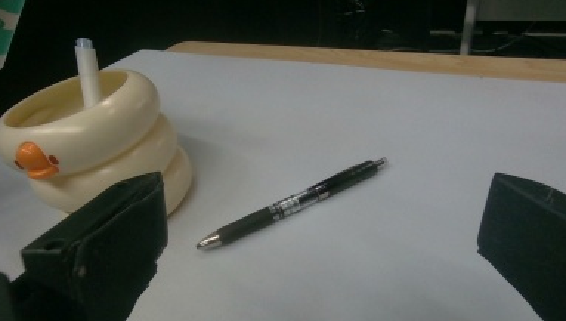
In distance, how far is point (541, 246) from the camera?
0.068 metres

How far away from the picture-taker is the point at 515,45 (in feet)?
5.125

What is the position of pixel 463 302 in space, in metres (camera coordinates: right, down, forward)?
(0.091, 0.072, 0.158)

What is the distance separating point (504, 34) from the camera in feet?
5.317

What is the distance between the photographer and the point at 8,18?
0.698 ft

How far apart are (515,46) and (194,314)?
6.314 feet

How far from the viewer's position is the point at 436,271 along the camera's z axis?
174mm

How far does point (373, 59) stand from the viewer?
0.451m

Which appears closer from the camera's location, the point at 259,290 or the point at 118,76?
the point at 259,290

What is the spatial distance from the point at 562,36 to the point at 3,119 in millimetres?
2138

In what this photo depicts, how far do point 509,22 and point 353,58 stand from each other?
153.1 cm

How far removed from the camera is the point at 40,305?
55 mm

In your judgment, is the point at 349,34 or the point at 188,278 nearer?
the point at 188,278

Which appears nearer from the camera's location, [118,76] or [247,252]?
[247,252]

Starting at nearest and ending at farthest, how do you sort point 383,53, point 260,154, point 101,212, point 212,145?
1. point 101,212
2. point 260,154
3. point 212,145
4. point 383,53

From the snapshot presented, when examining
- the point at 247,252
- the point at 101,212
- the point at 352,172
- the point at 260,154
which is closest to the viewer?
the point at 101,212

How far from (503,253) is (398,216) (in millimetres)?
132

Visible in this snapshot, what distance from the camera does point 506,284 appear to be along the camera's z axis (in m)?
0.160

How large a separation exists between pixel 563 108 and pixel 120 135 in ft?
1.105

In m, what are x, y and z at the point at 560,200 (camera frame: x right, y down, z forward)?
(0.061, 0.009, 0.069)

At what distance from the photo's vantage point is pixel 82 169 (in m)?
0.195

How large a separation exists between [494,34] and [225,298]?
6.342ft

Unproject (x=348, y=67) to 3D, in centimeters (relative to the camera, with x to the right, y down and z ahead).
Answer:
(8.1, -11.5, 39.9)
